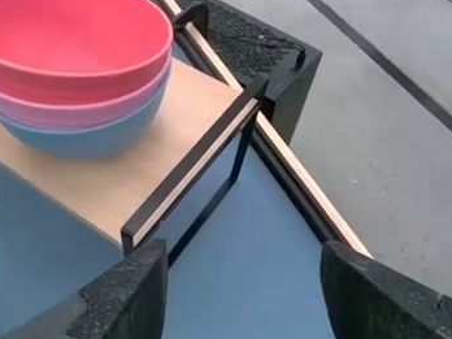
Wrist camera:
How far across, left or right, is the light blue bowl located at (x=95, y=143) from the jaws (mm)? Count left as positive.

94

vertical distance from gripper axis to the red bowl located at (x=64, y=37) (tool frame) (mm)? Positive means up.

51

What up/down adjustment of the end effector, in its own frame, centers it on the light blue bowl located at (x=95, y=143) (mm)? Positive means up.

-23

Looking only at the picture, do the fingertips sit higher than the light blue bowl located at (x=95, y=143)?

no

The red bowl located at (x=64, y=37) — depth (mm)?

368

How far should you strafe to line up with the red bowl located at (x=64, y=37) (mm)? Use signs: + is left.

136

